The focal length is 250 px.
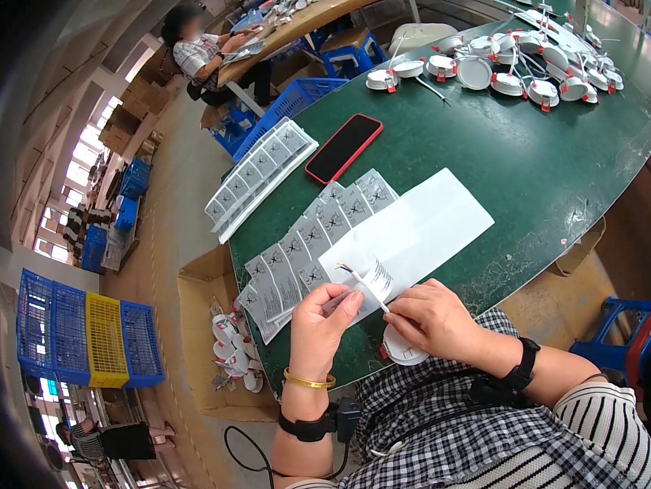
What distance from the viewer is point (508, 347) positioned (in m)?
0.22

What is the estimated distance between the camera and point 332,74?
1358 millimetres

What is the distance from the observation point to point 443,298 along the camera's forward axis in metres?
0.26

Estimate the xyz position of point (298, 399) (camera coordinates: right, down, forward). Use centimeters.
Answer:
(-3.7, 17.8, 25.1)

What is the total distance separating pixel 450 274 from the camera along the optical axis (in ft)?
1.03

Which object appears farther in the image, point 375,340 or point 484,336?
point 375,340

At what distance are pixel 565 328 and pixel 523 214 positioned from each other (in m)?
0.89

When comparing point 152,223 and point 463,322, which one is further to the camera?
point 152,223

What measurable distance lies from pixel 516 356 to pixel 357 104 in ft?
1.83

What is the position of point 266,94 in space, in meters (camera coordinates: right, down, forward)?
(-0.414, -0.971, 1.394)

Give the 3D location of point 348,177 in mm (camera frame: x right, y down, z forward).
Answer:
(40, -120, 439)

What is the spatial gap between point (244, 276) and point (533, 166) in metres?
0.58

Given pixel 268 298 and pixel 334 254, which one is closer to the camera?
pixel 334 254

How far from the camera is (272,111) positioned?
1.32 metres

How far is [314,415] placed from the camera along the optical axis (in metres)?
0.26

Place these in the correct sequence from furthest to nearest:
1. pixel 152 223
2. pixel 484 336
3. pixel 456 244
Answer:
pixel 152 223 > pixel 456 244 > pixel 484 336

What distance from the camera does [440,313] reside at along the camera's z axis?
0.24 metres

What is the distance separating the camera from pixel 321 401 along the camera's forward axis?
0.892 feet

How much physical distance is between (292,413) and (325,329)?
0.12 m

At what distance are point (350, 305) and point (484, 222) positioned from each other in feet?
0.74

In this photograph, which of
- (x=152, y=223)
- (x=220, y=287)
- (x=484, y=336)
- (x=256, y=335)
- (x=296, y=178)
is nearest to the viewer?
(x=484, y=336)

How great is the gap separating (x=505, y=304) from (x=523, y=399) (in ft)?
2.59

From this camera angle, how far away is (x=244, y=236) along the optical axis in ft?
1.73
